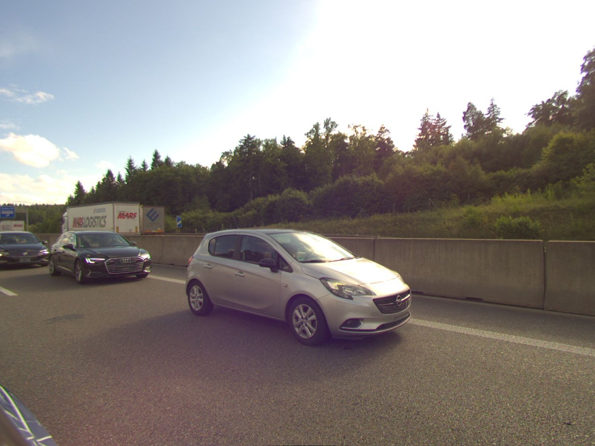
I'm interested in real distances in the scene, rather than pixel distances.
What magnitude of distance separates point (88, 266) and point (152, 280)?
173 centimetres

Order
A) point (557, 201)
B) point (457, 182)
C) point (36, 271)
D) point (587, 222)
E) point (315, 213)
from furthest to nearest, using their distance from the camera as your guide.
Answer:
point (315, 213)
point (457, 182)
point (557, 201)
point (587, 222)
point (36, 271)

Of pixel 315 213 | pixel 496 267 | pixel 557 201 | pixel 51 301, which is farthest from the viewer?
pixel 315 213

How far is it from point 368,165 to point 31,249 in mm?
67862

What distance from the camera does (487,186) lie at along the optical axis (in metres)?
35.7

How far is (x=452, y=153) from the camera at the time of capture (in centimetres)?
5471

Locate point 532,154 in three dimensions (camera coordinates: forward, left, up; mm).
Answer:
(47995, -30996, 8731)

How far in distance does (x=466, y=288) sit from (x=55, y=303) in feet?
27.5

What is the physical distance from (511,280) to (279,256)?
454 cm

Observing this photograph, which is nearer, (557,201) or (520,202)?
(557,201)

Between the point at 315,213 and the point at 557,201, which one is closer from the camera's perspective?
the point at 557,201

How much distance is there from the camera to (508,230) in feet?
82.6

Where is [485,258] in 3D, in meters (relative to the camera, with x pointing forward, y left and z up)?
(7.04, -3.63, -0.66)

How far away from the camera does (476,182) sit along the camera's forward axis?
36.6 m

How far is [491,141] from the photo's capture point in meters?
55.9

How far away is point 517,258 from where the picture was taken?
6671 mm

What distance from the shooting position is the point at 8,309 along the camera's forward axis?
7.38 metres

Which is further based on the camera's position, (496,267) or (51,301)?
(51,301)

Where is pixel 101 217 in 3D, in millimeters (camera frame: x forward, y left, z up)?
(38171, 19778, 502)

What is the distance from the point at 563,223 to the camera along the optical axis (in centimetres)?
2398

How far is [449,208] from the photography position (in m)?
35.2

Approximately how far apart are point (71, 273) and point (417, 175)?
36279 mm

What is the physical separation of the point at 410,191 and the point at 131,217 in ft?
94.5
